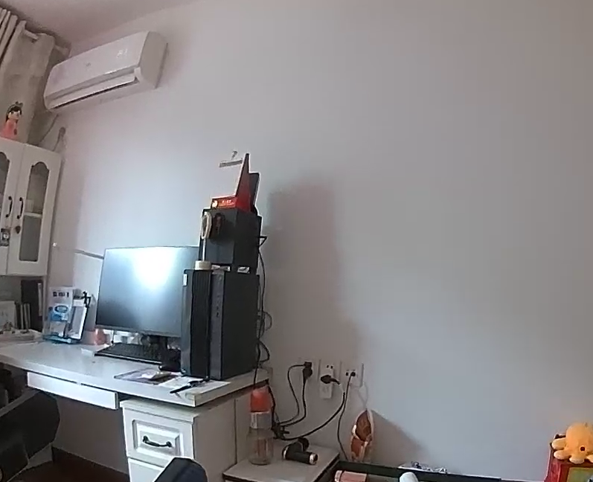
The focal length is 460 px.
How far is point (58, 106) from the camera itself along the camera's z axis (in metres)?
2.38

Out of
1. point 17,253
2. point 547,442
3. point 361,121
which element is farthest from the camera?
point 17,253

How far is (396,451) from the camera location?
59.60 inches

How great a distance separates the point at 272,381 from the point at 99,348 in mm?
845

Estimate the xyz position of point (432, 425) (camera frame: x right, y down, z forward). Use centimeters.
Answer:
(47.4, 65.3, 148.2)

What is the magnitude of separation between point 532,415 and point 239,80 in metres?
1.85

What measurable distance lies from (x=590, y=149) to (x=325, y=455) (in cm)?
151.4

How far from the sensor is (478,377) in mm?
1453

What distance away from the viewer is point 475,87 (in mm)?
1633

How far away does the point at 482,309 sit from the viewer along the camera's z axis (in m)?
1.49

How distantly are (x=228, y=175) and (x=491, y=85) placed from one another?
1.05m

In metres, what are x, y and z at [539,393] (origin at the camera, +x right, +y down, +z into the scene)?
(0.837, 0.513, 1.364)

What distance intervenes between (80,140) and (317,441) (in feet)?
6.68

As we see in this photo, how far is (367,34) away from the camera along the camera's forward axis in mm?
1838

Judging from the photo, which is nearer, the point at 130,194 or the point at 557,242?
the point at 557,242

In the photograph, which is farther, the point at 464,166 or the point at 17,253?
the point at 17,253

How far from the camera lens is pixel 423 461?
1.47m

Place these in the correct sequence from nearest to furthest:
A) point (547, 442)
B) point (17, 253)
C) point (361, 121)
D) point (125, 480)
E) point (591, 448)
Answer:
point (591, 448), point (547, 442), point (361, 121), point (125, 480), point (17, 253)

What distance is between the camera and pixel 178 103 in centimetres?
213.6

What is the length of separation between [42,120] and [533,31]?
8.829ft

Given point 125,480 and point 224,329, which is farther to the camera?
point 125,480

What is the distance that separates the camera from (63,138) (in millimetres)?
2449

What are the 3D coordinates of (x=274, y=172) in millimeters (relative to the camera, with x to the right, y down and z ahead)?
(-96, -278, 1869)
